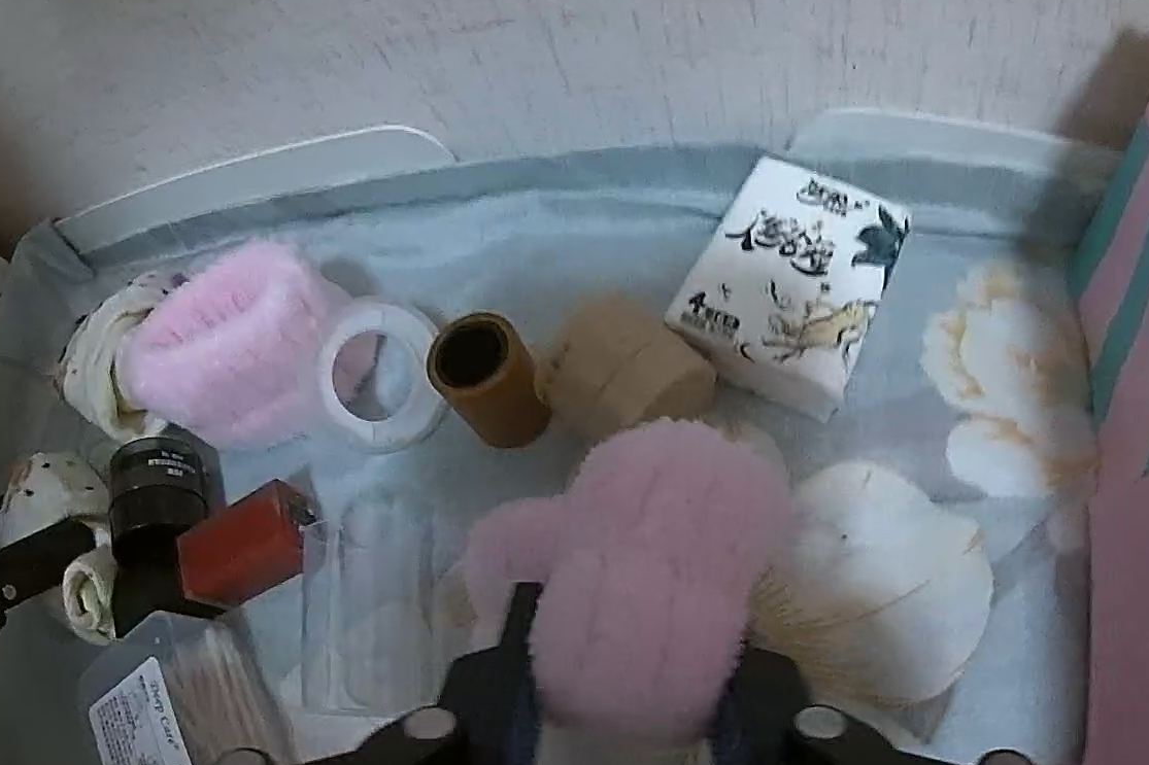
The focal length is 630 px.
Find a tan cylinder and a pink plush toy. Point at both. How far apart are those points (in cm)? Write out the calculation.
Tan cylinder: at (477, 364), depth ≈ 15.0 cm
Pink plush toy: at (220, 359), depth ≈ 14.6 cm
Difference across the image ≈ 7.3 cm
Depth difference = 15.0 - 14.6 = 0.4 cm
Distance = √(difference across the image² + depth difference²) = √(7.3² + 0.4²) = 7.3 cm
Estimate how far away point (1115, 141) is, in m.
0.125
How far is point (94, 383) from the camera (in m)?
0.168
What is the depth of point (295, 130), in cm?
17.3
